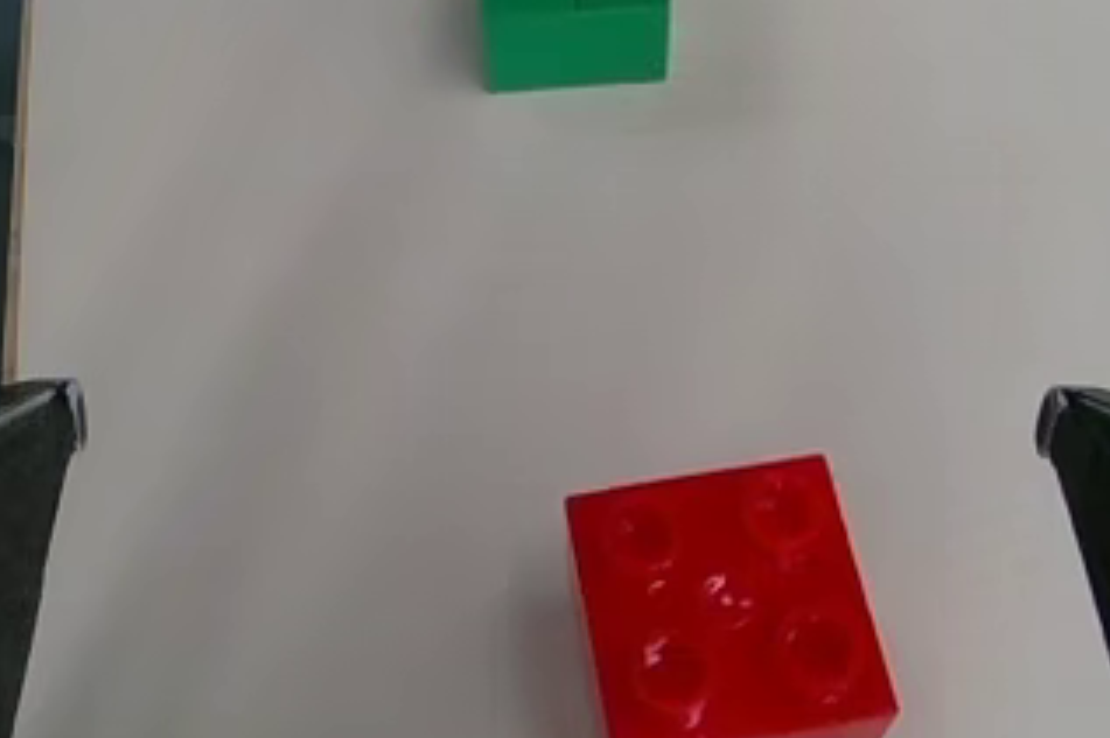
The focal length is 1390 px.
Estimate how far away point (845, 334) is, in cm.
20.6
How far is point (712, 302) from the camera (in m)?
0.210
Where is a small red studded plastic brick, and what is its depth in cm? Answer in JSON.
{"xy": [744, 673], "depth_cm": 14.5}
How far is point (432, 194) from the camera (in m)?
0.226
